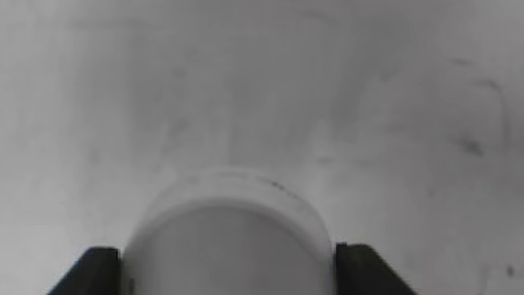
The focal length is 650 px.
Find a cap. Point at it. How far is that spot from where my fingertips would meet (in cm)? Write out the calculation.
Where the fingertips would meet: pixel (229, 294), depth ≈ 12.1 cm
Cap: pixel (226, 294), depth ≈ 10.9 cm
Ahead = object depth - fingertip depth = 10.9 - 12.1 = -1.2 cm
Right of the fingertips ≈ 0.0 cm
Down from the fingertips ≈ -0.3 cm
Total distance = sqrt(ahead^2 + right^2 + down^2) = sqrt((-1.2)^2 + 0.0^2 + (-0.3)^2) = 1.2 cm
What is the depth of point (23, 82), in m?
0.149
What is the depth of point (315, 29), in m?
0.146
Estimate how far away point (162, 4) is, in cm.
14.5
